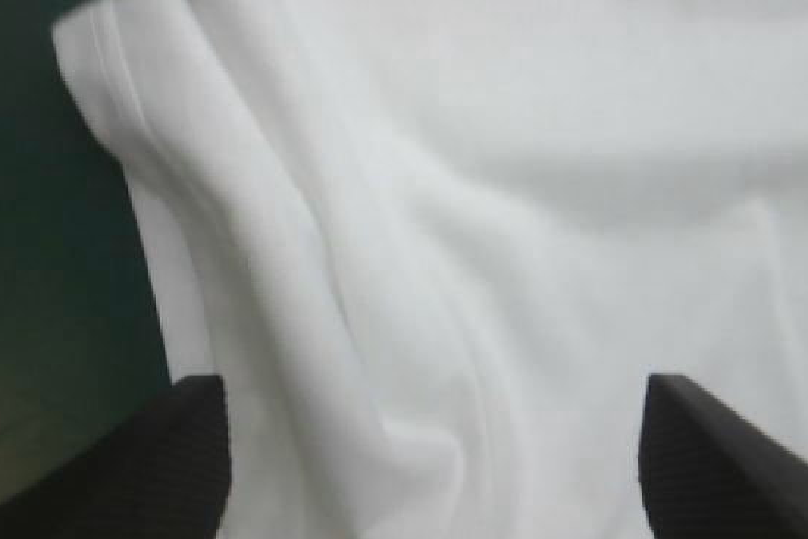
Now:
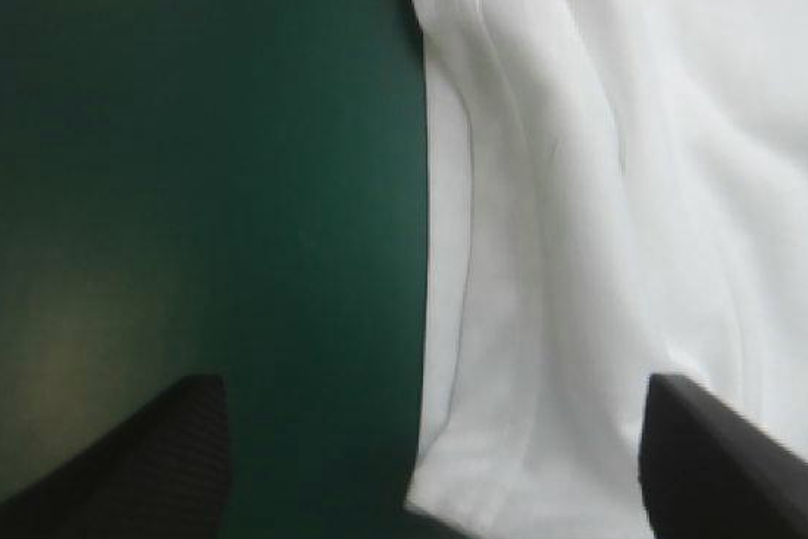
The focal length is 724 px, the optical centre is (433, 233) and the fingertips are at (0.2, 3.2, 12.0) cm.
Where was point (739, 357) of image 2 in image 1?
[483, 417]
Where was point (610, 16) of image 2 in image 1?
[282, 101]
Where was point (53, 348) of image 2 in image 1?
out of view
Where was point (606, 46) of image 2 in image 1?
[284, 131]
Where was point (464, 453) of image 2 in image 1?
out of view
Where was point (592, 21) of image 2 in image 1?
[267, 104]
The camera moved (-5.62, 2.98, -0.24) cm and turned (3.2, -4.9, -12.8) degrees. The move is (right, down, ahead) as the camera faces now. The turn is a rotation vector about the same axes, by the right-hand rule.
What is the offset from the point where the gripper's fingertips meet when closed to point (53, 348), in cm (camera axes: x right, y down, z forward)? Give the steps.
Same point in image 1: out of view, so can't triangulate
Estimated depth ≈ 19.8 cm
Right of the camera ≈ -10.2 cm
Down from the camera ≈ 3.1 cm
Offset = (right, down, depth) - fingertips = (-10.2, 3.1, 19.8) - (0.2, 3.2, 12.0) = (-10.4, -0.1, 7.8) cm
Is that point where the fingertips would close? no
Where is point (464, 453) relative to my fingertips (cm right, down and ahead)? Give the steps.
Same point in image 1: out of view, so can't triangulate
Estimated depth ≈ 19.9 cm
Right of the camera = (x - centre x) × depth / focal length = (464 - 433) × 19.9 / 724 = 0.9 cm
Down from the camera = (y - centre y) × depth / focal length = (453 - 233) × 19.9 / 724 = 6.0 cm
Offset = (right, down, depth) - fingertips = (0.9, 6.0, 19.9) - (0.2, 3.2, 12.0) = (0.7, 2.8, 7.9) cm
Is that point where the fingertips would close? no
